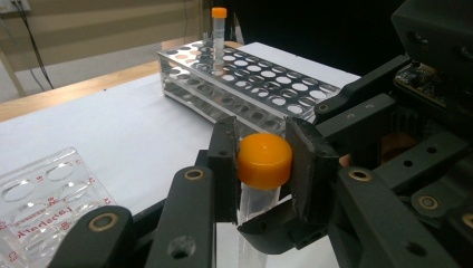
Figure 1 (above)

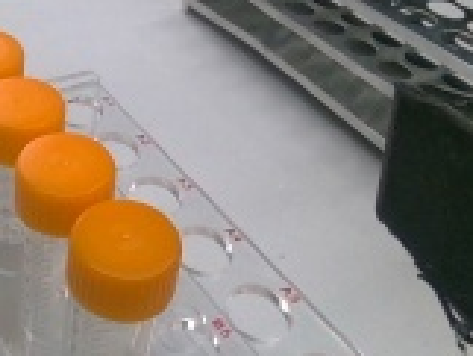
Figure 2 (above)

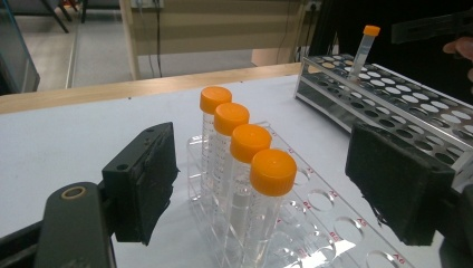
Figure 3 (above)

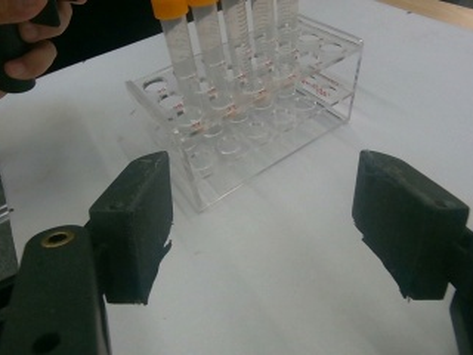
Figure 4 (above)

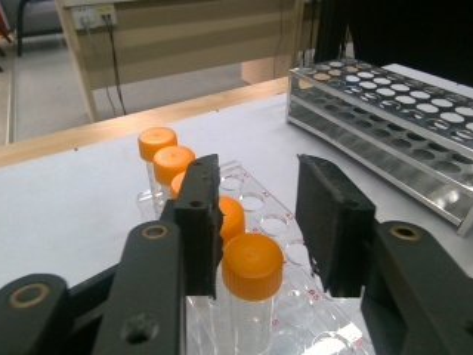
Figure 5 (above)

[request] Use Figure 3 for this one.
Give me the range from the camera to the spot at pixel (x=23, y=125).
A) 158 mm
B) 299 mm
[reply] B
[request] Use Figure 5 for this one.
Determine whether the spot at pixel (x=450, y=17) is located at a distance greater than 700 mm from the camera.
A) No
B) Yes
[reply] B
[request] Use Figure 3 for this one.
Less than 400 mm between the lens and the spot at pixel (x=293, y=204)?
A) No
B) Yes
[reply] B
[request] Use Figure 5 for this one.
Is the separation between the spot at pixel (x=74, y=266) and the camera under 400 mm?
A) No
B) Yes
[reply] B
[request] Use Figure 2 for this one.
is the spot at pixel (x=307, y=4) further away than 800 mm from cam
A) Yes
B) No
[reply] B
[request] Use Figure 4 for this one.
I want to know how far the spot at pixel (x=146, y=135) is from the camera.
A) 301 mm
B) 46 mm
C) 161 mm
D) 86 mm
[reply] A
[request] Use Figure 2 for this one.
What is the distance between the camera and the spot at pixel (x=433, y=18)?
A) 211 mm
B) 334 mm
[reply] B
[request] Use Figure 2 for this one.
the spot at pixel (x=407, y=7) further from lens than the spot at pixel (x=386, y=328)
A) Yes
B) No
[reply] A
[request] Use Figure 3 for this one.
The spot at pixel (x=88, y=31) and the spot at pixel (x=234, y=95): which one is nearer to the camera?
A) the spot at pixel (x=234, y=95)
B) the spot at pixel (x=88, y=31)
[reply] A
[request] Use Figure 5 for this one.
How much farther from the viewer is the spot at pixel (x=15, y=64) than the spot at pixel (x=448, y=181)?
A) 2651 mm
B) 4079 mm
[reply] A
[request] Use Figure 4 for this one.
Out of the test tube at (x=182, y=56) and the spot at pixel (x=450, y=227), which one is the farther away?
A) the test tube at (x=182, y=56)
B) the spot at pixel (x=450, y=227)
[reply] A
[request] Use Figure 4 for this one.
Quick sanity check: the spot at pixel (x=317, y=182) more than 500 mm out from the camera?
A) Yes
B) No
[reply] B
